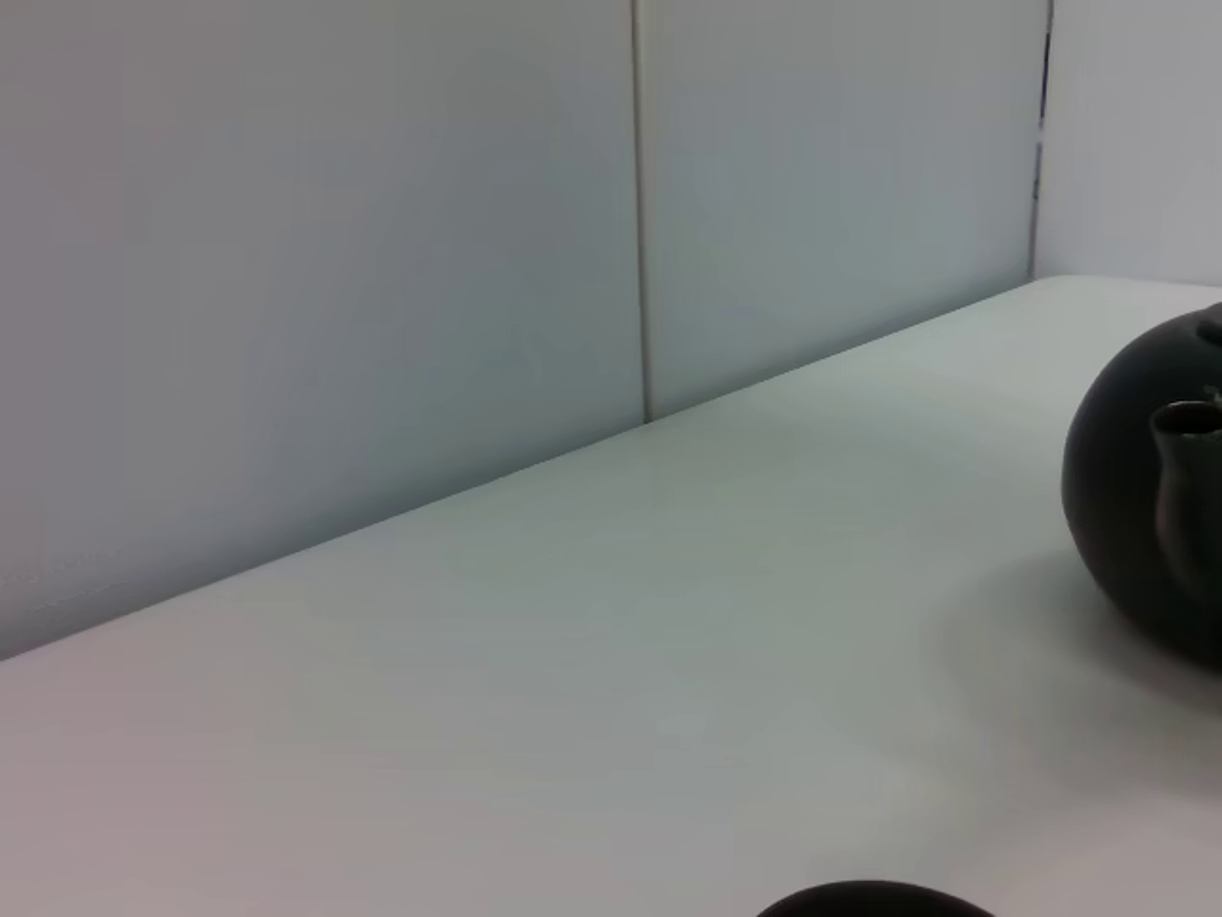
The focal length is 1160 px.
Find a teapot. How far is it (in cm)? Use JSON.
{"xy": [1142, 539], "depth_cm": 29.7}
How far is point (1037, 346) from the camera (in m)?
0.644
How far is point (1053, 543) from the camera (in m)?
0.400
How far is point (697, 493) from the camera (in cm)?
46.6
